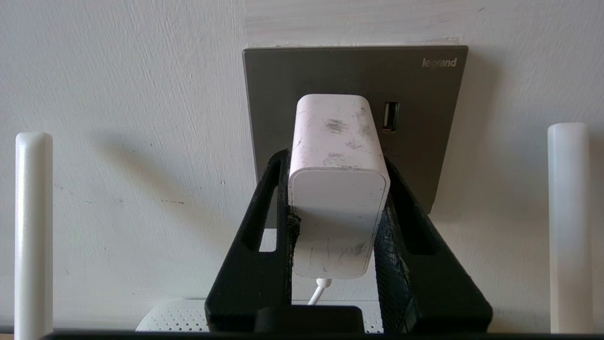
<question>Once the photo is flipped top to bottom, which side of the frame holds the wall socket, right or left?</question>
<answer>Right</answer>
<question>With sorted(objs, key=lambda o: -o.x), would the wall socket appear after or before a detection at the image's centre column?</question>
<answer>Before</answer>
